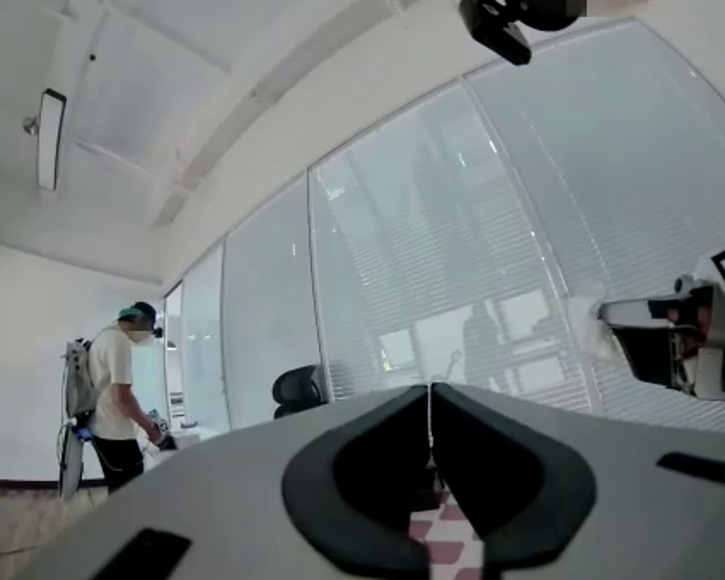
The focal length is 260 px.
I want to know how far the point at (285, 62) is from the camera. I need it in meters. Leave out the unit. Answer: 1.771
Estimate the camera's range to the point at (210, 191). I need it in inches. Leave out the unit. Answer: 106.5
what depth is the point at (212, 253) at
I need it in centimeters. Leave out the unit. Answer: 237.2
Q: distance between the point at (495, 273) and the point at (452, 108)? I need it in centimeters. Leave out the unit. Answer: 89.2
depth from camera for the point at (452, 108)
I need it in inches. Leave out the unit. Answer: 41.6
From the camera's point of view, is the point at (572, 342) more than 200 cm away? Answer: no
